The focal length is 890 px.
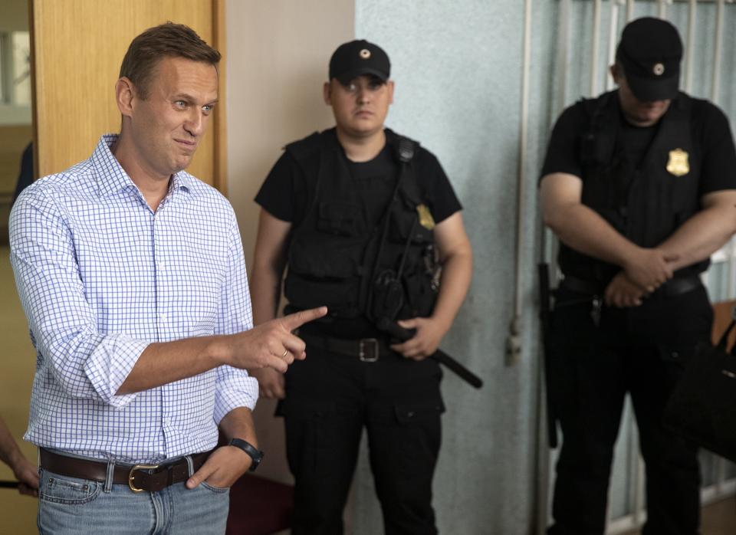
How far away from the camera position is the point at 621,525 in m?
3.93

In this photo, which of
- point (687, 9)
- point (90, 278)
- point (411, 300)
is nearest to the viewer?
point (90, 278)

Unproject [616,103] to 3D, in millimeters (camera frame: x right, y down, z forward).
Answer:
(866, -570, 3107)

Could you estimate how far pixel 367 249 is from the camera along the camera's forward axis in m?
2.72

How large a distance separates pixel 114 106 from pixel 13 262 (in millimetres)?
1315

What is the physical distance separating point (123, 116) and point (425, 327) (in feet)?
4.42

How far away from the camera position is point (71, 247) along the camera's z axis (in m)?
1.56

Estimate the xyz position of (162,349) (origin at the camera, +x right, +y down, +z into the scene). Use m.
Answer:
(-0.34, 0.14, 1.50)

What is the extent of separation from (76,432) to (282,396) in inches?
47.9

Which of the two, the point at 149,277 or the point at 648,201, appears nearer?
the point at 149,277

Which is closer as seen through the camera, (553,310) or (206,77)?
(206,77)

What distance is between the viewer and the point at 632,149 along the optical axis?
305 centimetres

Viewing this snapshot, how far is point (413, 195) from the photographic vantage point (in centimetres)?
277

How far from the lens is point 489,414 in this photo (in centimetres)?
363

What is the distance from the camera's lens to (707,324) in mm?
3076

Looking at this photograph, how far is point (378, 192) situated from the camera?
2.76 m

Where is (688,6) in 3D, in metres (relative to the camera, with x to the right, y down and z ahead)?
(1.39, -1.13, 3.88)

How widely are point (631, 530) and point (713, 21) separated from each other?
2306 mm

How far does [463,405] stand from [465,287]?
784mm

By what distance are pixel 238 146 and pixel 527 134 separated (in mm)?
1189

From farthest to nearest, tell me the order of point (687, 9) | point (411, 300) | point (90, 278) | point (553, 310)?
point (687, 9)
point (553, 310)
point (411, 300)
point (90, 278)

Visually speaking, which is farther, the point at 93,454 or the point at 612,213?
the point at 612,213

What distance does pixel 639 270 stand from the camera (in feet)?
9.49
